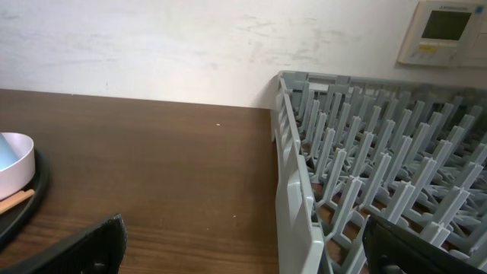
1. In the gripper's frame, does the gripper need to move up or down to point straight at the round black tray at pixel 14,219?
You'd move down.
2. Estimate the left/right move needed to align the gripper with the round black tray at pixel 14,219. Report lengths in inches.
Best guess: 10.5 in left.
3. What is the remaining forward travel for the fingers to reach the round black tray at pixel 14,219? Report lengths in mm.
145 mm in the pointing direction.
